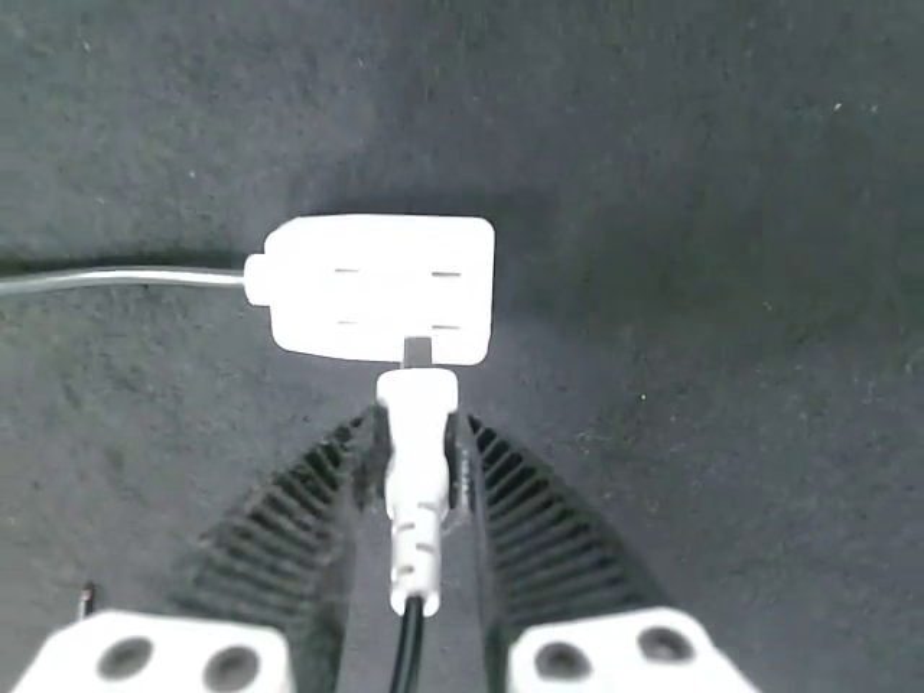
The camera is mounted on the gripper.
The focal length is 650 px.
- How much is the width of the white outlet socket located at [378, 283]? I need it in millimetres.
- About 33 mm
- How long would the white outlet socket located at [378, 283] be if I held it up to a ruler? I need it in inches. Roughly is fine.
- About 2 in
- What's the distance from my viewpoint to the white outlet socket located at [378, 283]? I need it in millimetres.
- About 145 mm
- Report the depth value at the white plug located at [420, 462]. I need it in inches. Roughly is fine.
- About 5 in
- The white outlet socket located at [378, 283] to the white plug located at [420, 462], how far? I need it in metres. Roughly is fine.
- About 0.04 m
